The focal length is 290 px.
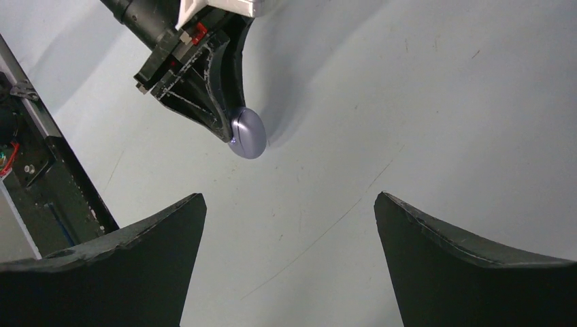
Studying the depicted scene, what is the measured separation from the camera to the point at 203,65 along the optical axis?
234 mm

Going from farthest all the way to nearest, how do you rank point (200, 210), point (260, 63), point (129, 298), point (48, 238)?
point (48, 238), point (260, 63), point (200, 210), point (129, 298)

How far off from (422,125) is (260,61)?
7.85 inches

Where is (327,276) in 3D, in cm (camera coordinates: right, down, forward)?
(4.1, 12.4, 32.3)

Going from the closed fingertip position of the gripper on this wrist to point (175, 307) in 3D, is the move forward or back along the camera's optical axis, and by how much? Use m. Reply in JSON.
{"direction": "back", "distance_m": 0.037}

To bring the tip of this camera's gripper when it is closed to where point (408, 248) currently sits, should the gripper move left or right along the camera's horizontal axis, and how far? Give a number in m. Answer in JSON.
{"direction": "right", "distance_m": 0.044}

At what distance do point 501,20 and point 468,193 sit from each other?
0.173 meters

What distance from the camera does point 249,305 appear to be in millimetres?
348

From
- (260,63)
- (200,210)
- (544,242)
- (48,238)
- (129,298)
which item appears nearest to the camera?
(129,298)

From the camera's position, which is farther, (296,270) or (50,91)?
(50,91)

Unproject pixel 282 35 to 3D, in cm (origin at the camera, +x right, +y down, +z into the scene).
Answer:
(-1.1, -15.5, 34.8)

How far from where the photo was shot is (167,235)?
0.103 metres

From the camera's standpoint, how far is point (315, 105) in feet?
1.094

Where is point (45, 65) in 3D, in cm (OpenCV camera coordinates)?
(-38.8, -15.7, 45.7)

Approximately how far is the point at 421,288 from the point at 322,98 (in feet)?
0.860

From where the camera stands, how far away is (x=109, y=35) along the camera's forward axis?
0.422 m

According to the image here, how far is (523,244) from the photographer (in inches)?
10.74

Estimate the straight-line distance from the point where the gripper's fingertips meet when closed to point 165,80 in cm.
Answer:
16.7

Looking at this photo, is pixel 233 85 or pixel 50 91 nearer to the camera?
pixel 233 85

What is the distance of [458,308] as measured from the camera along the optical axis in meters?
0.076

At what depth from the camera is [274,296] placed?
34.0 centimetres

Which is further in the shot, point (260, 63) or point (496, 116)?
point (260, 63)

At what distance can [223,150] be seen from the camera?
36.4 centimetres

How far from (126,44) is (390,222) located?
17.49 inches

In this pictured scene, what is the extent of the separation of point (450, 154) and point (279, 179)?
182 mm

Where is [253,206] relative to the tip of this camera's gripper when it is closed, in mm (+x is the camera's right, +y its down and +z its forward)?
(-44, 32, 201)

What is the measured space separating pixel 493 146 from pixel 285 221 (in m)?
0.227
